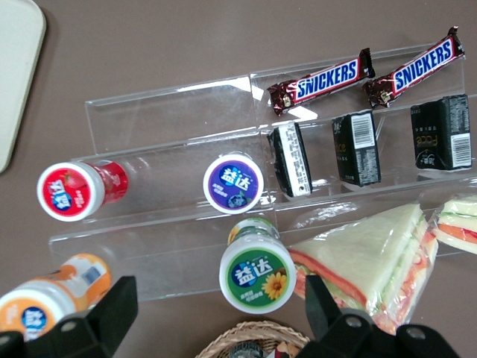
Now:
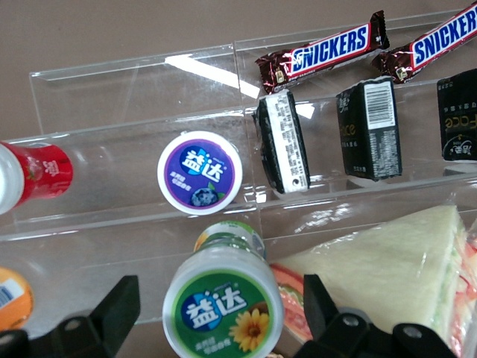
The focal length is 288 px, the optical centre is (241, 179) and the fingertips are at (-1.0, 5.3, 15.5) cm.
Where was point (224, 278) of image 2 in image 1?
[258, 253]
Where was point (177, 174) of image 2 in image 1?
[217, 185]
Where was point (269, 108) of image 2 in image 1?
[281, 135]
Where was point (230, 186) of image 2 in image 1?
[255, 193]
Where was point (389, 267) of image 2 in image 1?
[366, 245]
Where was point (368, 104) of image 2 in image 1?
[354, 130]
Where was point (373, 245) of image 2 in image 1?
[356, 232]
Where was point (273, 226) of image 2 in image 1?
[286, 220]
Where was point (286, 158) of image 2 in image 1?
[294, 171]
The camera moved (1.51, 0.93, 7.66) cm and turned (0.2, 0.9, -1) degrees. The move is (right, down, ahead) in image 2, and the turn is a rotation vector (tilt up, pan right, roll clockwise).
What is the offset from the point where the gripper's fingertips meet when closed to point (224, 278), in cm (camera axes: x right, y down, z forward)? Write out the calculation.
In image 1: (258, 253)
Lens distortion: small
Corrected for the turn = (258, 253) rotated by (-0.2, -0.9, 1) degrees = (252, 254)
Disparity in x = 252 - 224 = 28 px
Pixels from centre = 252 - 241 = 11 px
Depth = (focal length · move right - pixels from centre · move ahead) / disparity = (288 · 1.51 - 11 · 7.66) / 28 = (434.88 - 84.26) / 28 = 350.62 / 28 = 12.5 cm
Right of the camera = (x - centre x) · depth / focal length = (224 - 241) · 12.5 / 288 = -0.7 cm
Down from the camera = (y - centre y) · depth / focal length = (278 - 179) · 12.5 / 288 = 4.3 cm
From the fingertips = (right, down, depth) - fingertips = (-0.7, 4.3, 12.5) - (-1.0, 5.3, 15.5) = (0.3, -1.0, -3.0) cm
Between the fingers? maybe
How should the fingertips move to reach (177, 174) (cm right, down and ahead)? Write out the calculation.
In image 1: (217, 185)
Lens distortion: small
Corrected for the turn = (217, 185) rotated by (-0.2, -0.9, 1) degrees = (212, 186)
Disparity in x = 212 - 177 = 35 px
Pixels from centre = 212 - 241 = -29 px
Depth = (focal length · move right - pixels from centre · move ahead) / disparity = (288 · 1.51 - (-29) · 7.66) / 35 = (434.88 - (-222.14)) / 35 = 657.02 / 35 = 18.8 cm
Right of the camera = (x - centre x) · depth / focal length = (177 - 241) · 18.8 / 288 = -4.2 cm
Down from the camera = (y - centre y) · depth / focal length = (174 - 179) · 18.8 / 288 = -0.3 cm
From the fingertips = (right, down, depth) - fingertips = (-4.2, -0.3, 18.8) - (-1.0, 5.3, 15.5) = (-3.2, -5.6, 3.3) cm
Between the fingers? no
